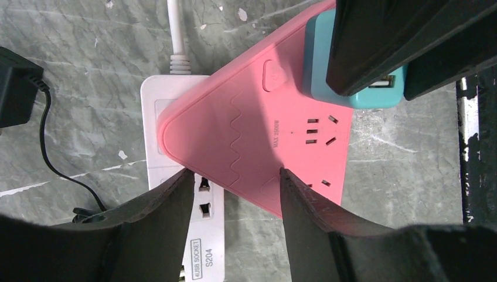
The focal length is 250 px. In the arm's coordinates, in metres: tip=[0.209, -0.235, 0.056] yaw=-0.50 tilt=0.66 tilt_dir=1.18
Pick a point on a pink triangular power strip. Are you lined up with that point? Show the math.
Pink triangular power strip: at (244, 127)
Going straight down, the gripper lands at: (237, 172)
Gap right in the image ≈ 0.004 m
Gap up in the image ≈ 0.028 m
Image right, in the arm's axes = (cos(yaw), sin(yaw)) = (cos(-0.50), sin(-0.50)) = (0.878, -0.479)
Image up, in the arm's axes = (-sin(yaw), cos(yaw)) = (0.479, 0.878)
Move = gap right × image right + gap up × image up = 0.004 × (0.878, -0.479) + 0.028 × (0.479, 0.878) = (0.017, 0.023) m
Goal = tip + move = (0.209, -0.235) + (0.017, 0.023) = (0.226, -0.212) m
Distance to move = √(0.017² + 0.023²) = 0.029 m
Lined up (within 0.02 m)? 0.029 ≥ 0.02, so no
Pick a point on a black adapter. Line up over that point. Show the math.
Black adapter: at (17, 89)
Going straight down, the gripper lands at: (237, 172)
Gap right in the image ≈ -0.164 m
Gap up in the image ≈ 0.046 m
Image right, in the arm's axes = (cos(yaw), sin(yaw)) = (cos(-0.50), sin(-0.50)) = (0.878, -0.479)
Image up, in the arm's axes = (-sin(yaw), cos(yaw)) = (0.479, 0.878)
Move = gap right × image right + gap up × image up = -0.164 × (0.878, -0.479) + 0.046 × (0.479, 0.878) = (-0.122, 0.119) m
Goal = tip + move = (0.209, -0.235) + (-0.122, 0.119) = (0.087, -0.116) m
Distance to move = √((-0.122)² + 0.119²) = 0.170 m
Already lined up (within 0.02 m)? 0.170 ≥ 0.02, so no
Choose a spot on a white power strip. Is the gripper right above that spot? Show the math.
White power strip: at (163, 87)
Going straight down, the gripper lands at: (237, 172)
Gap right in the image ≈ -0.045 m
Gap up in the image ≈ 0.048 m
Image right, in the arm's axes = (cos(yaw), sin(yaw)) = (cos(-0.50), sin(-0.50)) = (0.878, -0.479)
Image up, in the arm's axes = (-sin(yaw), cos(yaw)) = (0.479, 0.878)
Move = gap right × image right + gap up × image up = -0.045 × (0.878, -0.479) + 0.048 × (0.479, 0.878) = (-0.017, 0.064) m
Goal = tip + move = (0.209, -0.235) + (-0.017, 0.064) = (0.192, -0.171) m
Distance to move = √((-0.017)² + 0.064²) = 0.066 m
Lined up (within 0.02 m)? 0.066 ≥ 0.02, so no
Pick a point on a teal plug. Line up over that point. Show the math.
Teal plug: at (382, 95)
Going straight down, the gripper lands at: (237, 172)
Gap right in the image ≈ 0.061 m
Gap up in the image ≈ 0.047 m
Image right, in the arm's axes = (cos(yaw), sin(yaw)) = (cos(-0.50), sin(-0.50)) = (0.878, -0.479)
Image up, in the arm's axes = (-sin(yaw), cos(yaw)) = (0.479, 0.878)
Move = gap right × image right + gap up × image up = 0.061 × (0.878, -0.479) + 0.047 × (0.479, 0.878) = (0.076, 0.012) m
Goal = tip + move = (0.209, -0.235) + (0.076, 0.012) = (0.285, -0.223) m
Distance to move = √(0.076² + 0.012²) = 0.077 m
Already lined up (within 0.02 m)? 0.077 ≥ 0.02, so no
